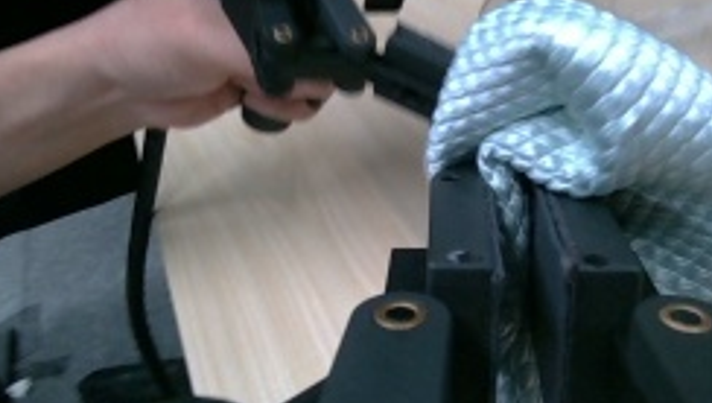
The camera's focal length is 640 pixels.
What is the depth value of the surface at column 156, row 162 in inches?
14.0

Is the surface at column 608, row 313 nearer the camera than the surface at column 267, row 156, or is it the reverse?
surface at column 608, row 313

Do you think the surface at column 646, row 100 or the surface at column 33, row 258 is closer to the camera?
surface at column 646, row 100

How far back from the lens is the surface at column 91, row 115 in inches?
11.6

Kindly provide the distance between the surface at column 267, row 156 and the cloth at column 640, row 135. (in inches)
12.2

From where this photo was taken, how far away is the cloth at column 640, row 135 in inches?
3.0

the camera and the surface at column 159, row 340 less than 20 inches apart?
No.

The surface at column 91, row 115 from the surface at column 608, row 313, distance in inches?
10.7

